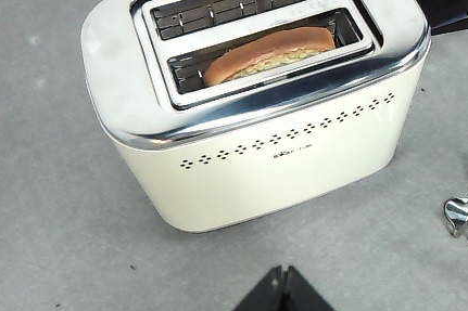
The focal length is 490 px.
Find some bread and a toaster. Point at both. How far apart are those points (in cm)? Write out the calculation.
Bread: at (282, 47), depth ≈ 34.8 cm
Toaster: at (237, 150), depth ≈ 34.7 cm
Gap across the image ≈ 8.0 cm
Depth gap = 34.8 − 34.7 = 0.1 cm
Distance = √(gap across the image² + depth gap²) = √(8.0² + 0.1²) = 8.0 cm
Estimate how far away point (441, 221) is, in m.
0.48
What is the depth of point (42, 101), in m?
0.56
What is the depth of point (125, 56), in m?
0.34
